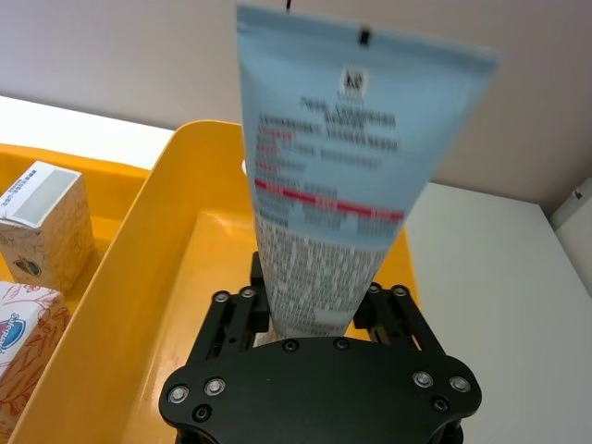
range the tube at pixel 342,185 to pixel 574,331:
39.9 centimetres.
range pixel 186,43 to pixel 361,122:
39.0 centimetres.
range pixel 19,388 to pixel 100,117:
37.9 centimetres.
